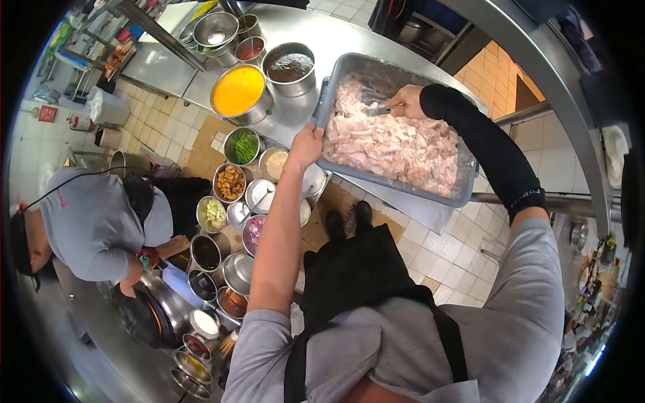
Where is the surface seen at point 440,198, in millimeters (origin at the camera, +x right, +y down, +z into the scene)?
(328, -7, 510)

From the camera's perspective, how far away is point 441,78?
59.8 centimetres

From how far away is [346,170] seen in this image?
510 mm

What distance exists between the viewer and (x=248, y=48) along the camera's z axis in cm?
59.2

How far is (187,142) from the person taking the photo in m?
1.493

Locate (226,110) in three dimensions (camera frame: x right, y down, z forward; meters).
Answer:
(-0.295, -0.279, 0.542)

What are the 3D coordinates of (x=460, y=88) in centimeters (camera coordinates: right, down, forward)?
(54.4, -44.6, 58.8)

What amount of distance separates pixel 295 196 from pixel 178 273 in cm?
86.5

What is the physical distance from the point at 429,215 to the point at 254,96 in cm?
69.8

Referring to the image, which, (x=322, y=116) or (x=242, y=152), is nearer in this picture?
(x=322, y=116)

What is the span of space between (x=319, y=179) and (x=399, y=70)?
45.8cm

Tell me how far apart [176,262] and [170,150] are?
3.879ft

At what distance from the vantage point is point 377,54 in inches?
24.26

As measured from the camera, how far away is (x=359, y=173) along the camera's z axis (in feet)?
1.661

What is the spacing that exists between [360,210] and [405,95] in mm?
1118

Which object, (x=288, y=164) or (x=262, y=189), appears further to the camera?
(x=262, y=189)

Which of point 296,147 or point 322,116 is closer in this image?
point 296,147

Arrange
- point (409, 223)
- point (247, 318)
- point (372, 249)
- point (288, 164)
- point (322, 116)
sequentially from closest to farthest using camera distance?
point (247, 318)
point (288, 164)
point (322, 116)
point (372, 249)
point (409, 223)

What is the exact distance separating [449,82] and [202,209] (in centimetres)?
111.9

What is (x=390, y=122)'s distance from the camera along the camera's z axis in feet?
1.911

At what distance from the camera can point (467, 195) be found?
1.652 ft

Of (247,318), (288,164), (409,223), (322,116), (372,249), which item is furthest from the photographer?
(409,223)

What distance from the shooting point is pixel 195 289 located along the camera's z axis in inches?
28.41
